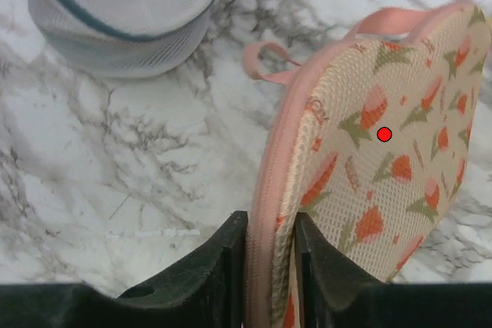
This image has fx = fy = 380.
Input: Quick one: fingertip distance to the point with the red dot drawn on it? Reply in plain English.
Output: Distance from the fingertips to the point with the red dot drawn on it: 8.6 cm.
